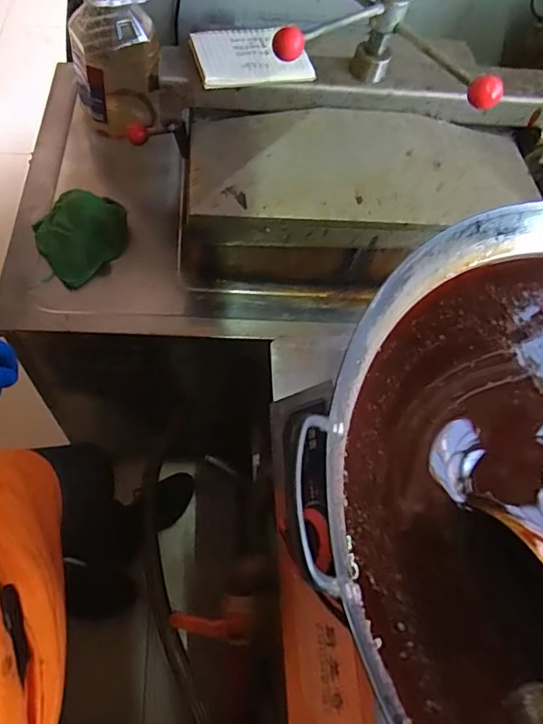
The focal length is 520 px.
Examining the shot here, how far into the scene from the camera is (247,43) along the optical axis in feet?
2.01

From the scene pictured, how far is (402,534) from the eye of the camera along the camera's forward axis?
35.5 cm

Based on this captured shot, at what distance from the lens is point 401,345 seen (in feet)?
1.35

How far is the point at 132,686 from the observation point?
1262mm

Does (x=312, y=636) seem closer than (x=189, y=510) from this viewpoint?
Yes

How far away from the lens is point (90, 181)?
2.612 ft

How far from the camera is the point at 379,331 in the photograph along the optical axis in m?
0.40

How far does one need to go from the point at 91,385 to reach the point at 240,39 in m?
0.62

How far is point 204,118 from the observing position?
64.5 cm

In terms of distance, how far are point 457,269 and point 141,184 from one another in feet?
1.84

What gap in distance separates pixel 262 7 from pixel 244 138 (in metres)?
0.44

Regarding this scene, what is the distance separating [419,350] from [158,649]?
1152mm

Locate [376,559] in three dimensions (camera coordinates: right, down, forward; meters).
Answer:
(0.059, 0.111, 0.343)

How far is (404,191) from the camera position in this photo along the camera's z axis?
631 mm

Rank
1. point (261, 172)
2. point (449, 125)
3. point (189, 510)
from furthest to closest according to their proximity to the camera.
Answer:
point (189, 510) > point (449, 125) > point (261, 172)

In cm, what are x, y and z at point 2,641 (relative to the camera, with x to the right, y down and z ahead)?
(-18.4, 18.4, 37.5)

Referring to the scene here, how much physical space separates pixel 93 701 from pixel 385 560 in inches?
46.08

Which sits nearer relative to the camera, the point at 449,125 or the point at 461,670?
the point at 461,670

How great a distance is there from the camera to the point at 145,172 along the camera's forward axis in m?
0.81

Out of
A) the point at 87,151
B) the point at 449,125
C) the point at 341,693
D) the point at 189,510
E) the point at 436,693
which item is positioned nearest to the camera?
the point at 436,693

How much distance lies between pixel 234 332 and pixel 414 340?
1.103ft

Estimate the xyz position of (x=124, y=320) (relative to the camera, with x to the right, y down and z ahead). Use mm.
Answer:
(-201, -61, 687)

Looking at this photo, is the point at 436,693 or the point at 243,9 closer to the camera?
the point at 436,693
